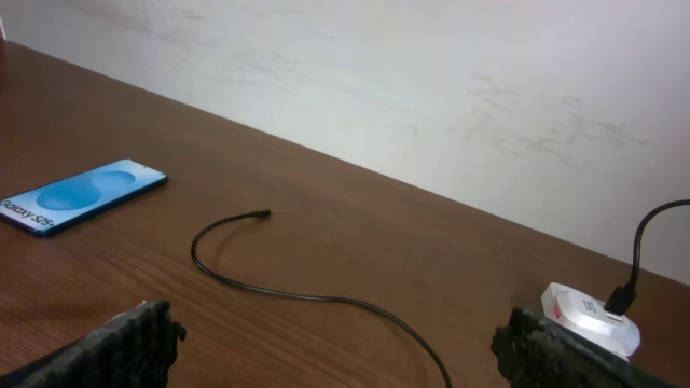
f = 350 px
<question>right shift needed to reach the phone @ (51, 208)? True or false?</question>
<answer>false</answer>
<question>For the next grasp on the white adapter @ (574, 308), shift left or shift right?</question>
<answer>My answer: right.</answer>
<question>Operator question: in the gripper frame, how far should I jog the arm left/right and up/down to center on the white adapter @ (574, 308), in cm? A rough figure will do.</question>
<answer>Go 22 cm right and 17 cm down.</answer>
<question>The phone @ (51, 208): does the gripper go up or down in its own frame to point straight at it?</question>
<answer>It's down in the gripper's frame.</answer>
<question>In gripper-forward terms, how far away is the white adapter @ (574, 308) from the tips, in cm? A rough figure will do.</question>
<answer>It's 18 cm.</answer>
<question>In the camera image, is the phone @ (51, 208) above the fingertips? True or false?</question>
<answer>True.</answer>
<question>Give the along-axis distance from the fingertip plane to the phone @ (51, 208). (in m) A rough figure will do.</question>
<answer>Roughly 0.24 m.</answer>
